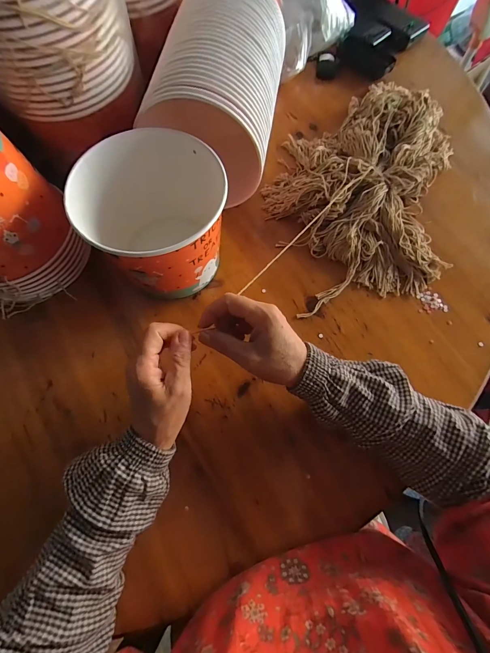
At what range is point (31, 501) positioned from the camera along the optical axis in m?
0.326

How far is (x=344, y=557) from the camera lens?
0.305m

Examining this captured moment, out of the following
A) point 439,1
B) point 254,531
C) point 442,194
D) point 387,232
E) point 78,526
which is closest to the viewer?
point 78,526

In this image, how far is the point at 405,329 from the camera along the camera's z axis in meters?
0.404

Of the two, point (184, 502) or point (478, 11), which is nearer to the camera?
point (184, 502)

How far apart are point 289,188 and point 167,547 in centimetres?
48.2

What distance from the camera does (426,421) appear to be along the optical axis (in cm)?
29.1

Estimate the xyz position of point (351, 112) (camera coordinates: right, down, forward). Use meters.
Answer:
(0.179, -0.361, 0.507)

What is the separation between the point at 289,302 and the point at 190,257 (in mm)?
156

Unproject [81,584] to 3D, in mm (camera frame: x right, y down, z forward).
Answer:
(-135, 212, 248)

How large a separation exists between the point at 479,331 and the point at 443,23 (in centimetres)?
135.5

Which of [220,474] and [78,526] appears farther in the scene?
[220,474]

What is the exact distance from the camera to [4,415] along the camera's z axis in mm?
360

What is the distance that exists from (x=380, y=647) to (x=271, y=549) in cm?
12.8

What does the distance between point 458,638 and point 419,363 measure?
263 mm

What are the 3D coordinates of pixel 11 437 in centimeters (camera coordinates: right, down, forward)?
(-27.2, 13.0, 35.1)

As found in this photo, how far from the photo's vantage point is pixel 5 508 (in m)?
0.323

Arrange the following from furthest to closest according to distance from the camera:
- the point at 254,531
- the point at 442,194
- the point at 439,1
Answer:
the point at 439,1, the point at 442,194, the point at 254,531

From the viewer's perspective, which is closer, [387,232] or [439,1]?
[387,232]

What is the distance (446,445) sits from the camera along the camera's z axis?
11.25 inches

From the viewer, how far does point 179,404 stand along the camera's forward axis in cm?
27.2

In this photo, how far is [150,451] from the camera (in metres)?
0.271

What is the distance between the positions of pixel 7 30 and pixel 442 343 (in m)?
0.561
